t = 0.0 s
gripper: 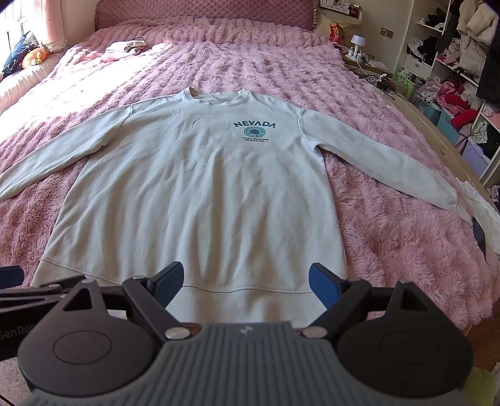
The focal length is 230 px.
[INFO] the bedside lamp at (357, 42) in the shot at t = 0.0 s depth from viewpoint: 46.9 in
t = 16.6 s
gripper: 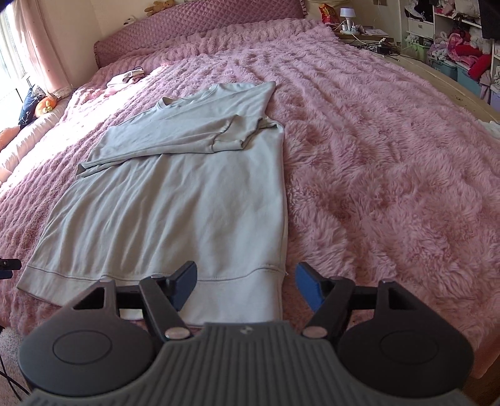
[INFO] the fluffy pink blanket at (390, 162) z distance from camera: 10.5 in
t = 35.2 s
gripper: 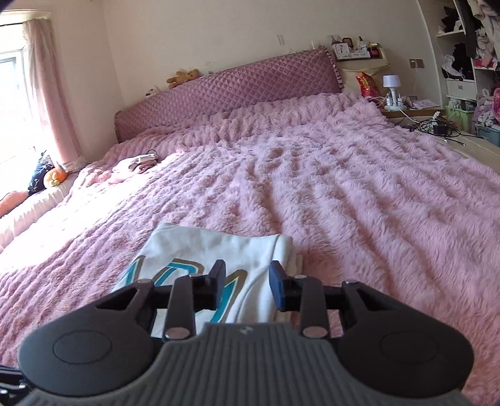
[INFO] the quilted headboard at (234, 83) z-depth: 65.1 in
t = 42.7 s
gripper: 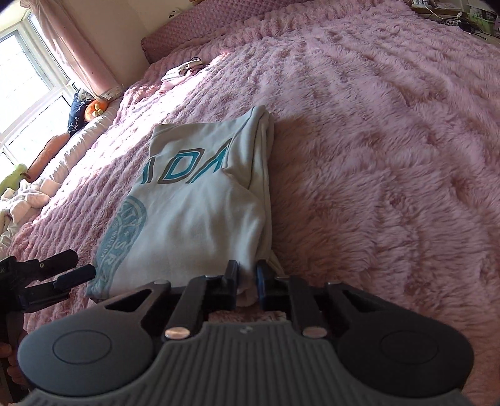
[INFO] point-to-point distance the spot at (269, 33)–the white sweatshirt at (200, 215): 58.1 in
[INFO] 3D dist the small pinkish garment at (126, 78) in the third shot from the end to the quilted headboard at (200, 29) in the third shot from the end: 34.2 in
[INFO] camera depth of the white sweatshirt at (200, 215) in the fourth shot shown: 7.2 in
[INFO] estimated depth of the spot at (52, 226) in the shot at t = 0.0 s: 12.1 in
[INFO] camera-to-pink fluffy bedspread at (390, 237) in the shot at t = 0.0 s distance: 13.6 in
